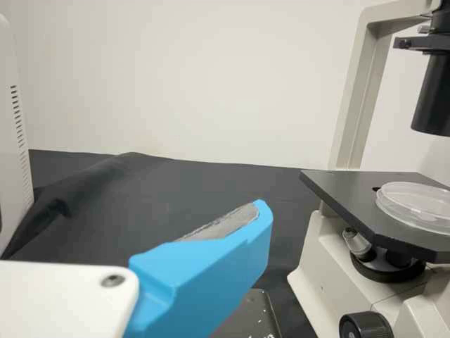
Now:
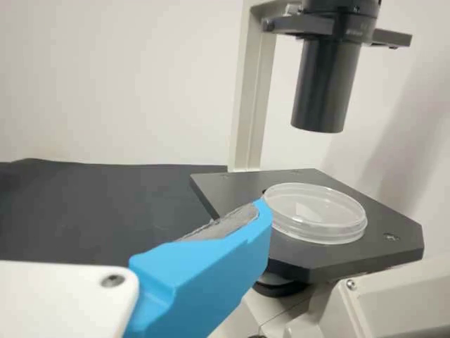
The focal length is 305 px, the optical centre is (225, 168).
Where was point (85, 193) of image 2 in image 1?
[183, 184]
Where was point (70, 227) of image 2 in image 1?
[177, 211]
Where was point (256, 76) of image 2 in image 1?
[366, 83]
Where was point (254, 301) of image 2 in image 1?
[363, 283]
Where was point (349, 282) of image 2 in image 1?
out of view
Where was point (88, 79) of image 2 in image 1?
[187, 85]
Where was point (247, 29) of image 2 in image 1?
[363, 41]
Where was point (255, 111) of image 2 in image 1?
[362, 115]
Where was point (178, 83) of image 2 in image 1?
[265, 88]
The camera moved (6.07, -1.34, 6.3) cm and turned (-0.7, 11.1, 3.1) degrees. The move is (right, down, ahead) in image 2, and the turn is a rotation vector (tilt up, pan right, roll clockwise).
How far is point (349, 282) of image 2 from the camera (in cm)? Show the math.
Match in image 1: out of view, so can't triangulate
Estimated depth ≈ 22.0 cm
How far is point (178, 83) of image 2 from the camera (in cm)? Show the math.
Match in image 1: (265, 88)
Lens distortion: small
Corrected for the turn = (265, 88) rotated by (0.7, -11.1, -3.1) degrees = (201, 84)
Shift in x = 201 - 178 = 23 px
Pixels from centre = 201 - 225 = -24 px
Depth = (focal length * move right - pixels from centre * move ahead) / shift = (305 * 6.07 - (-24) * 6.3) / 23 = (1851.35 - (-151.2)) / 23 = 2002.55 / 23 = 87.1 cm
